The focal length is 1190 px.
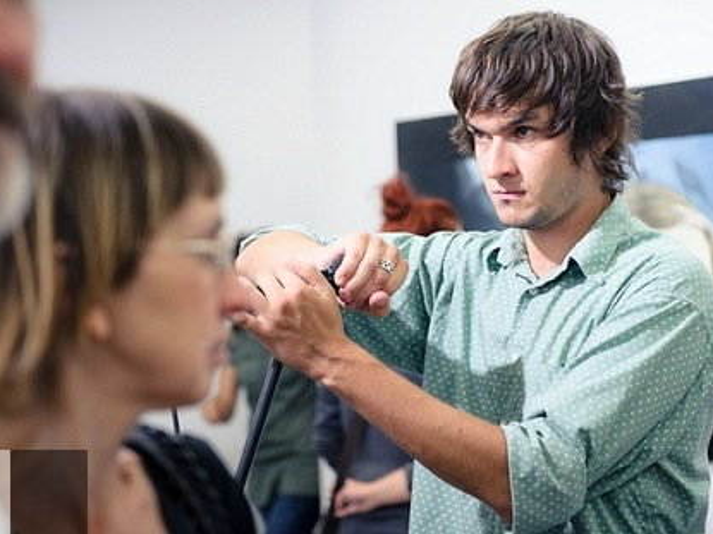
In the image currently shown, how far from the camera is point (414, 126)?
294cm

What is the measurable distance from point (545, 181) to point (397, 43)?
128 cm

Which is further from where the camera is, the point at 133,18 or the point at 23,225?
the point at 133,18

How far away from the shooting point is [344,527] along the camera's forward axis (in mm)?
2338

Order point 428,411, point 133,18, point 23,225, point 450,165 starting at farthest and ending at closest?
point 450,165 > point 428,411 > point 133,18 > point 23,225

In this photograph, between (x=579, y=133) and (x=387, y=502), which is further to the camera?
(x=387, y=502)

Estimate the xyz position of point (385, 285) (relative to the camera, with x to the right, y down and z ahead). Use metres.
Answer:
(0.03, 0.02, 1.34)

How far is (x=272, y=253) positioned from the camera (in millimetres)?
1407

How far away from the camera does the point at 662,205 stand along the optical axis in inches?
108

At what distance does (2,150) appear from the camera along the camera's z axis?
70 centimetres

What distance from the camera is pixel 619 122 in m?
1.60

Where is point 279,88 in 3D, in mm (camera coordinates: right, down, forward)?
(-76, -177, 1185)

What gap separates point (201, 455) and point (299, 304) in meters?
0.33

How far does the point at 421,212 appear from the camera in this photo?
2.35 metres

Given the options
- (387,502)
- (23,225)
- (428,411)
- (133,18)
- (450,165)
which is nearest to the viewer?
(23,225)

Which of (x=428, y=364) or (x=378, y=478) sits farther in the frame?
(x=378, y=478)

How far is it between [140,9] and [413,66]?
5.90 ft

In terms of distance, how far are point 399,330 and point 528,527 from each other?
0.37 m

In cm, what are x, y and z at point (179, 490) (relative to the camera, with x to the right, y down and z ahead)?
(-12, 16, 85)

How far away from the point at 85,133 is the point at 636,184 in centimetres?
223

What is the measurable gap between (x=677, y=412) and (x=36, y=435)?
0.92m

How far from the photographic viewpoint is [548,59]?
153cm

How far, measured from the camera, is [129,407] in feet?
2.50
